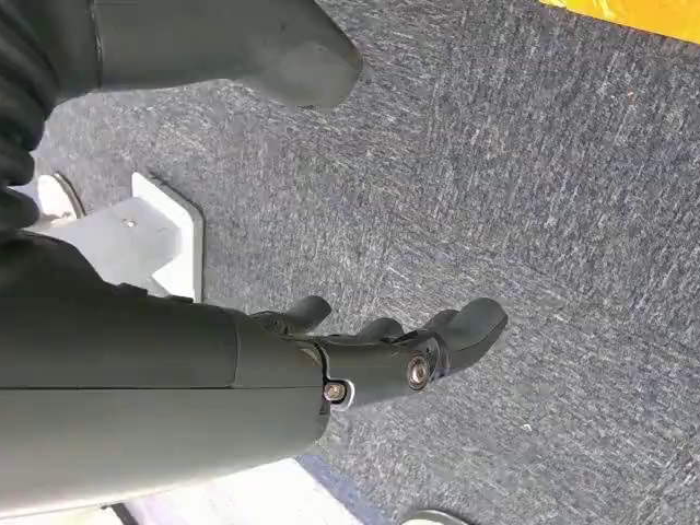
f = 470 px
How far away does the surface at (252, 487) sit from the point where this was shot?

approx. 153.2 cm

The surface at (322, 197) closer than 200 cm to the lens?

yes

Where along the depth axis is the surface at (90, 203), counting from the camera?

approx. 162.4 cm

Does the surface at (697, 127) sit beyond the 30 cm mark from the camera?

yes

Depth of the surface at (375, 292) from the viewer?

approx. 87.8 cm

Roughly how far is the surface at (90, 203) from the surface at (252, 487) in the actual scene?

approx. 107.9 cm

